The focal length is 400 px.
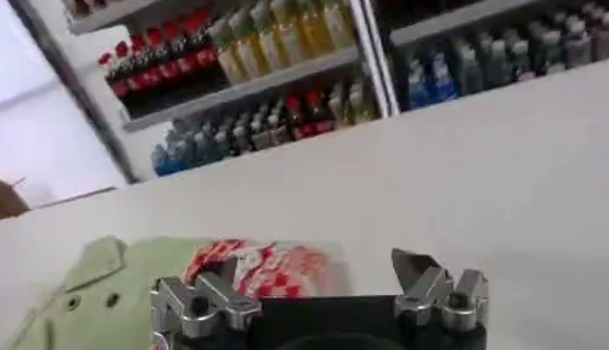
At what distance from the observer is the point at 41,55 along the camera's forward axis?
200.0 centimetres

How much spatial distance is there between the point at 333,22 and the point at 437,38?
15.70 inches

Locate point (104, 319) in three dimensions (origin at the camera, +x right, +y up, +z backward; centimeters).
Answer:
(-19.5, -14.0, -38.2)

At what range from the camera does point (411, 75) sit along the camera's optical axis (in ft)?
4.062

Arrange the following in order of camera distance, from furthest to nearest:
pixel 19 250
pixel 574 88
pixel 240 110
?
pixel 240 110, pixel 19 250, pixel 574 88

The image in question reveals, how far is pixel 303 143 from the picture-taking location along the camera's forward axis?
1.846ft

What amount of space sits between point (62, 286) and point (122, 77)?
3.527ft

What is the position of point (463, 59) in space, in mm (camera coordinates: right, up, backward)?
(466, 338, -1151)

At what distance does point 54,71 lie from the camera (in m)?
2.031

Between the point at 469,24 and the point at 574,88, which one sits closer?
the point at 574,88

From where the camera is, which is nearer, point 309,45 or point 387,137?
point 387,137

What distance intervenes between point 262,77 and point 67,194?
6.174ft

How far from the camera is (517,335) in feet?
0.749

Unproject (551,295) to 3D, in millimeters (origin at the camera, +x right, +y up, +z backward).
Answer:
(153, -75, -242)

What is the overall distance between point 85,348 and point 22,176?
8.670 ft

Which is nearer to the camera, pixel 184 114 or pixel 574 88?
pixel 574 88

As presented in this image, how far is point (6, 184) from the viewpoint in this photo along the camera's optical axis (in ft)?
7.985

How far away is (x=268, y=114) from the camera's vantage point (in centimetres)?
147.0

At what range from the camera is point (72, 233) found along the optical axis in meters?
0.590

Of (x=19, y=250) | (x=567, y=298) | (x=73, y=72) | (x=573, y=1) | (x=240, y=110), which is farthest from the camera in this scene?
(x=73, y=72)

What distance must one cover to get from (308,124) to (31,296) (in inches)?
38.74

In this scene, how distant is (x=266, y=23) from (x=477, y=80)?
0.653 meters

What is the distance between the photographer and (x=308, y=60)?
4.067 ft
